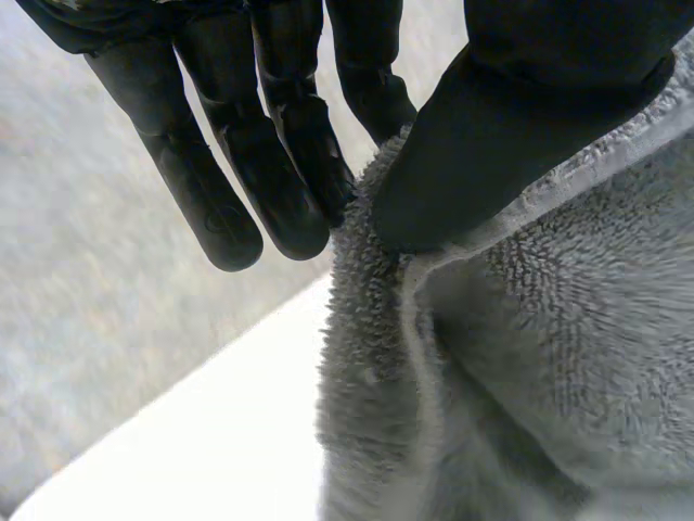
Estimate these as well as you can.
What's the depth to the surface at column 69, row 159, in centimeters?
55cm, roughly.

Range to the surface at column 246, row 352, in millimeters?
It's about 630mm away.

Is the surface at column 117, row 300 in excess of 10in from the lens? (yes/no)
Yes.

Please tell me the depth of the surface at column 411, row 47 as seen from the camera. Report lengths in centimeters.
About 72cm.

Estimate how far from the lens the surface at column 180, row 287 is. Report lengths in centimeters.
Around 64cm.

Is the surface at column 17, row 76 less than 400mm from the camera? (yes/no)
No.

